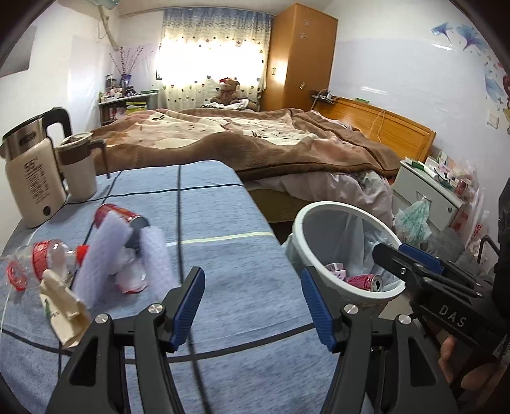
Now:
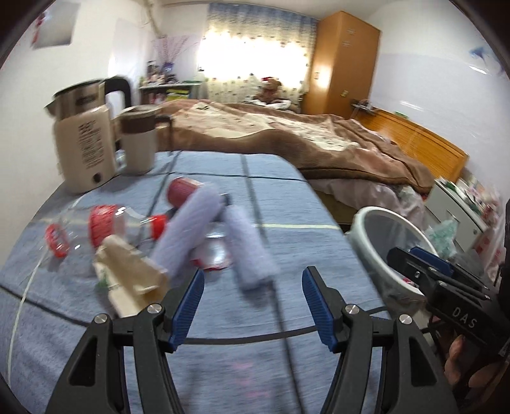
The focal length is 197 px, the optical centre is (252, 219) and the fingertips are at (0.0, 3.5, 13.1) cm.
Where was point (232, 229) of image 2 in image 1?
[144, 252]
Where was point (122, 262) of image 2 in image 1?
[56, 292]
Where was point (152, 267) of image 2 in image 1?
[72, 296]
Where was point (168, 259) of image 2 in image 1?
[88, 287]
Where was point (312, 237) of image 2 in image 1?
[235, 248]
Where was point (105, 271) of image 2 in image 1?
[47, 301]
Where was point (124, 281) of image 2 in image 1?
[61, 308]
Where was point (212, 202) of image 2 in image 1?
[119, 229]
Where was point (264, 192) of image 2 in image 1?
[193, 204]
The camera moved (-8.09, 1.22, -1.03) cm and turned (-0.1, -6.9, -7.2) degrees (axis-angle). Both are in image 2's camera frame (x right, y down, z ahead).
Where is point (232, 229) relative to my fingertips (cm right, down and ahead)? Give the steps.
In image 1: (144, 252)
Lens distortion: too large to triangulate
Depth by eye ≈ 22.4 cm
Right of the camera = (x - centre x) * depth / focal length = (232 - 252) * 22.4 / 197 = -2.3 cm
Down from the camera = (y - centre y) * depth / focal length = (229 - 219) * 22.4 / 197 = 1.1 cm
Offset = (right, down, depth) - fingertips = (-2.3, 1.1, 22.4) - (0.0, 3.5, 13.1) = (-2.3, -2.4, 9.3) cm
Between the fingers? no
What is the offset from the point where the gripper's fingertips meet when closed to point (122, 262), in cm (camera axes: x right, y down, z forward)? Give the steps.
In image 1: (56, 292)
Lens distortion: too large to triangulate
Depth by eye ≈ 15.4 cm
Right of the camera ≈ -12.3 cm
Down from the camera ≈ 4.1 cm
Offset = (right, down, depth) - fingertips = (-12.3, 4.1, 15.4) - (0.0, 3.5, 13.1) = (-12.3, 0.6, 2.3) cm
Between the fingers? no
